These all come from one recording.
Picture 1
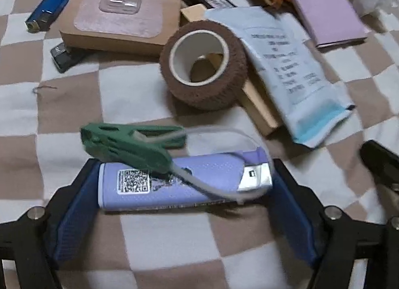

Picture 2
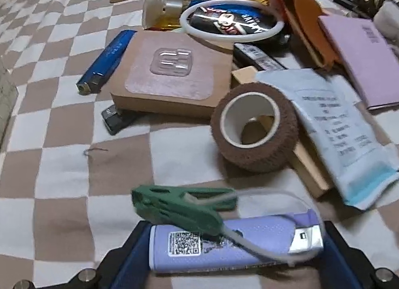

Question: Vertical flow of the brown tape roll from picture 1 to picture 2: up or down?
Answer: Down

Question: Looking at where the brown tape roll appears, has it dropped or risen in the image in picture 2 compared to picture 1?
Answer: Dropped

